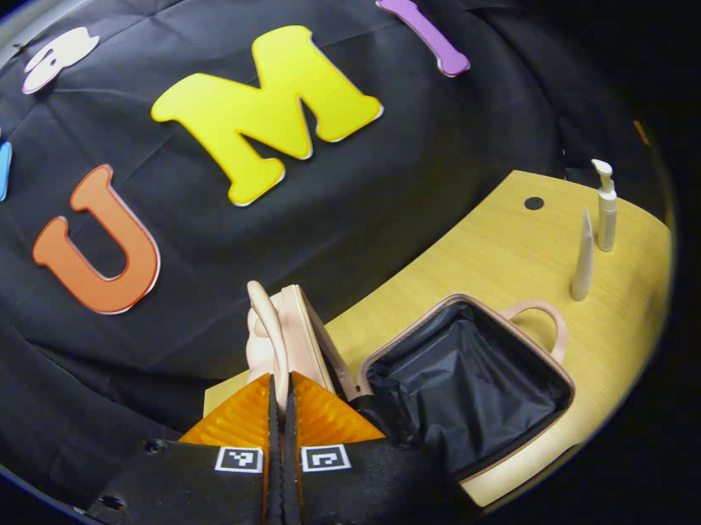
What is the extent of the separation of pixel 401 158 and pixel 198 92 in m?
0.377

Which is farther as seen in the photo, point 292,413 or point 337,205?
point 337,205

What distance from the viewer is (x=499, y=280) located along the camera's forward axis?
1.533 ft

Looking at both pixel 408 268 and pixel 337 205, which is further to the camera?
pixel 408 268

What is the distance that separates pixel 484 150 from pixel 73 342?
42.79 inches

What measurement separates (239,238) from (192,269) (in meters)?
0.109

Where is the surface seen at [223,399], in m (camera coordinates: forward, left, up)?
(0.498, 0.275, -0.375)

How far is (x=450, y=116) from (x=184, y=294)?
66.7 cm

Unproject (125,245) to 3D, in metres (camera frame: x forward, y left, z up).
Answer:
(0.344, 0.391, 0.035)

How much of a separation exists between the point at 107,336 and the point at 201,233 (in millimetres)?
365

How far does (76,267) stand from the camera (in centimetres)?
31.2

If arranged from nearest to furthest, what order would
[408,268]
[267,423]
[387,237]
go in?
[267,423], [387,237], [408,268]

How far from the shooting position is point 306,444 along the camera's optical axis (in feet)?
0.237

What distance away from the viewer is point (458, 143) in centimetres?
48.5

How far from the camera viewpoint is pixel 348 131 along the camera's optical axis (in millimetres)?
401

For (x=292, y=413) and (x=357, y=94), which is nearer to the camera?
(x=292, y=413)

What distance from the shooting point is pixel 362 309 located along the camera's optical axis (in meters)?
0.581

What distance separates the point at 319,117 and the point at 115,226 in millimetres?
420

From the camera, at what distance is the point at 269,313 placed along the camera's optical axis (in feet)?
0.417

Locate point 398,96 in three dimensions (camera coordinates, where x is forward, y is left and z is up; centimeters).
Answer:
(40.0, -11.1, 34.0)

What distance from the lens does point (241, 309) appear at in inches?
18.26

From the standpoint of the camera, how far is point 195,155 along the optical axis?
0.341 m

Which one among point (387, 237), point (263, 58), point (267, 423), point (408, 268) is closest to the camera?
point (267, 423)
